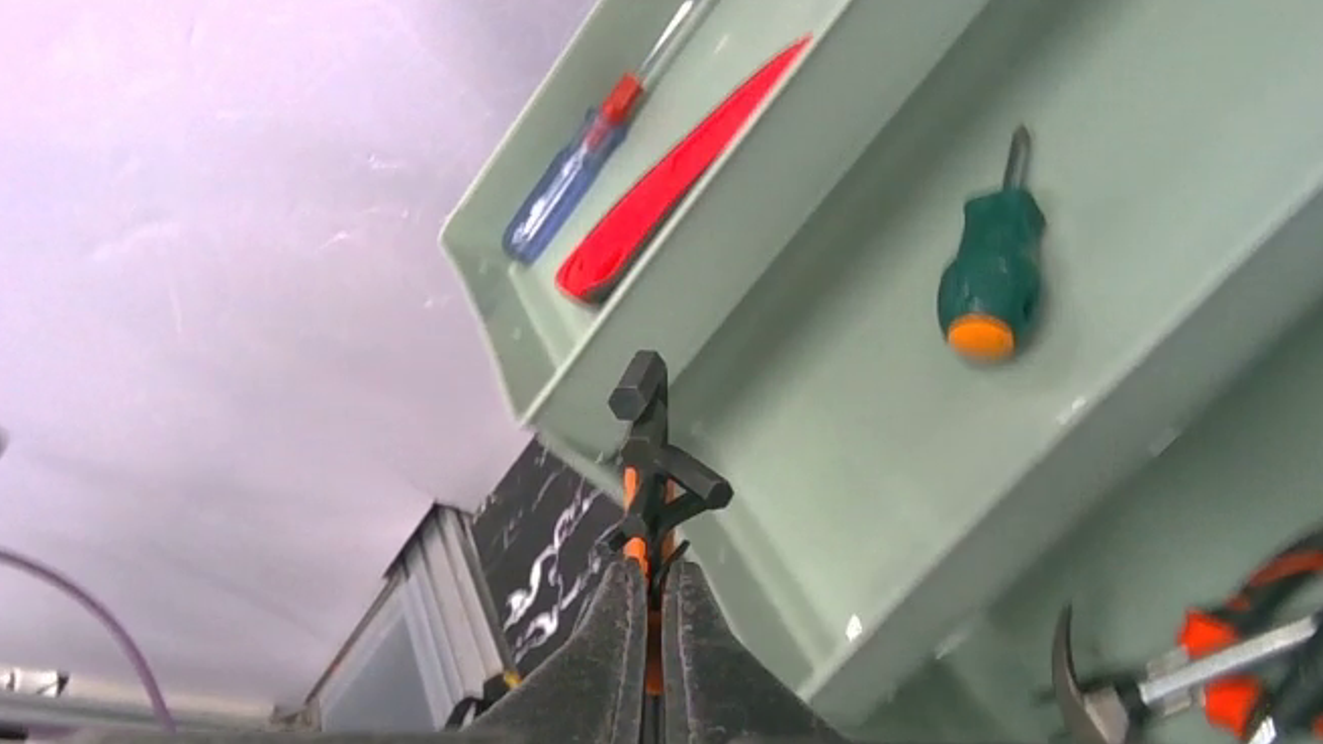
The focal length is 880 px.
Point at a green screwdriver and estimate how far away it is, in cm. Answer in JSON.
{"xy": [992, 280], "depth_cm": 29.4}
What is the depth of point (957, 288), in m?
0.303
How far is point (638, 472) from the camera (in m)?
0.153
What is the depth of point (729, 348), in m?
0.387
